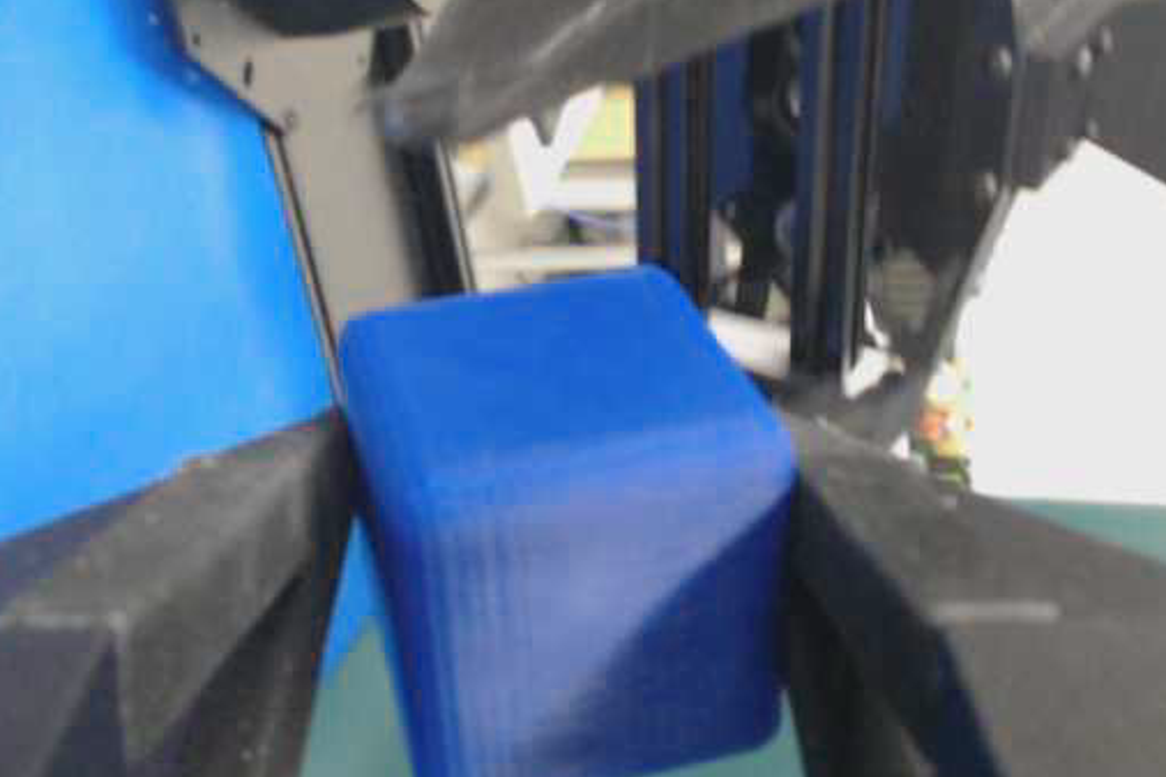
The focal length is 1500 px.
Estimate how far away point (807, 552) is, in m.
0.122
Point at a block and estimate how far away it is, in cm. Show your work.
Location: (570, 519)
Edges: (379, 569), (788, 498)
Size in pixels = √((788 − 379)² + (569 − 498)²) = 415 px
Physical size ≈ 3.8 cm
Distance from the camera = focal length × physical size ÷ size in pixels = 1500 × 3.8 ÷ 415 = 13.7 cm
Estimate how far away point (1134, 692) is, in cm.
8.1
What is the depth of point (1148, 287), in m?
2.914
